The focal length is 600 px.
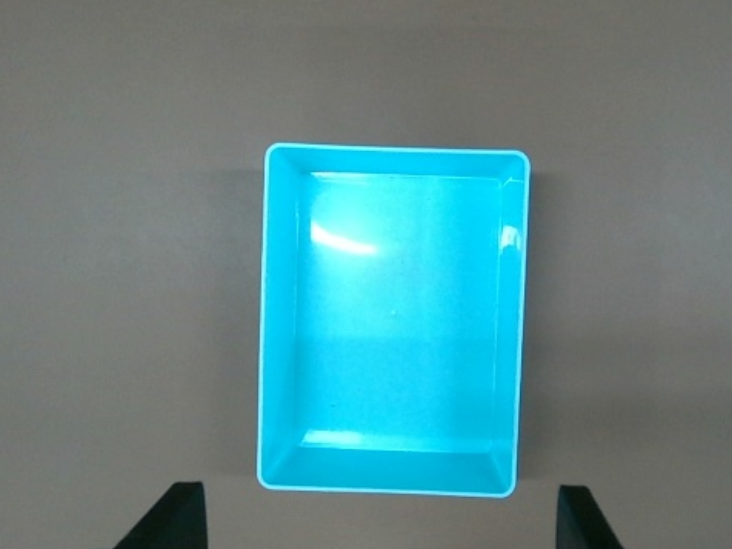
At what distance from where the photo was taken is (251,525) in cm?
66.1

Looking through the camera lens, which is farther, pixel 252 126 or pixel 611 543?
pixel 252 126

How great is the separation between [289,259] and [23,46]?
37.0 centimetres

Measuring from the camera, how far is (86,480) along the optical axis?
0.68 metres

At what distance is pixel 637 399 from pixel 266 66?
0.54 meters

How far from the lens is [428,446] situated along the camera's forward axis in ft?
2.11

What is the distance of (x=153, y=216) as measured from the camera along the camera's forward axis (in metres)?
0.67

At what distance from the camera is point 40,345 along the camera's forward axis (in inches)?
26.75

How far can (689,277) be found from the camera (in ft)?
2.03

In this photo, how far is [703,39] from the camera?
615 millimetres

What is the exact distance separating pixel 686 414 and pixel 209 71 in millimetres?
638

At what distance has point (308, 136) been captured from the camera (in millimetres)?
653

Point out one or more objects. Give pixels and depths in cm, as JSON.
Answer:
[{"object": "blue container", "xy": [391, 319], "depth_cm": 64.6}]

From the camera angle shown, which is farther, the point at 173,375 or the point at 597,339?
the point at 173,375

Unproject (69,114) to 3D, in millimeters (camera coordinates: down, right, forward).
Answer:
(-172, -317, 675)

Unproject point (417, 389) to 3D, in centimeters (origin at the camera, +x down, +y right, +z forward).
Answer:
(12.6, 5.7, 64.4)

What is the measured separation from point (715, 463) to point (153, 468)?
0.62 m
